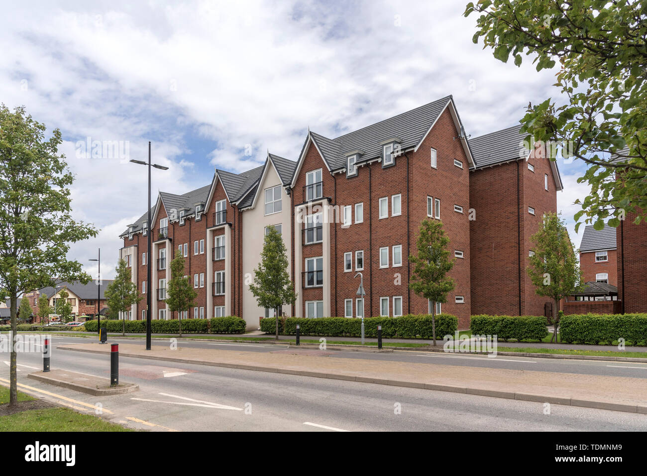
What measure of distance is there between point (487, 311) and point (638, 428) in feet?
90.8

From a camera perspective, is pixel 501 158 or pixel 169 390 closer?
pixel 169 390

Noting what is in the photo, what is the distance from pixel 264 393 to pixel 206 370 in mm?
5478

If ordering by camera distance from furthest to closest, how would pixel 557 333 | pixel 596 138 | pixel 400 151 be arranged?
pixel 400 151, pixel 557 333, pixel 596 138

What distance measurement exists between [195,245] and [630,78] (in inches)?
1887

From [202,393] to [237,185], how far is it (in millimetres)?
37583

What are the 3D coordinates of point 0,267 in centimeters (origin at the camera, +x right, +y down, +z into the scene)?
(-679, 63, 1024)

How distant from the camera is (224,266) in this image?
45.3 metres

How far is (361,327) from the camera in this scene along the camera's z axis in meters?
27.9

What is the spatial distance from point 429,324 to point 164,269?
37074 millimetres

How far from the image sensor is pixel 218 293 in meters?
45.9

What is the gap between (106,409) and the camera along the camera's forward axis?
32.8 feet

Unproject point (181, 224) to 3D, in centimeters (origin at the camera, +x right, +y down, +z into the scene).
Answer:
(-1510, -143, 5203)

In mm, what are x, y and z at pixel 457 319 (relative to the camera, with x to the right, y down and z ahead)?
(7108, 4342, 25953)

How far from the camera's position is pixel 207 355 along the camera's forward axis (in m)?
20.3

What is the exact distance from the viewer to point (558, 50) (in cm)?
493

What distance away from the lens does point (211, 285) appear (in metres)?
46.8

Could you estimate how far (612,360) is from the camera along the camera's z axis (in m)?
16.5

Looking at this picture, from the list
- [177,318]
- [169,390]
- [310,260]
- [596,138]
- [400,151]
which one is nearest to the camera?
[596,138]

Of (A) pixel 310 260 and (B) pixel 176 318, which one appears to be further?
(B) pixel 176 318
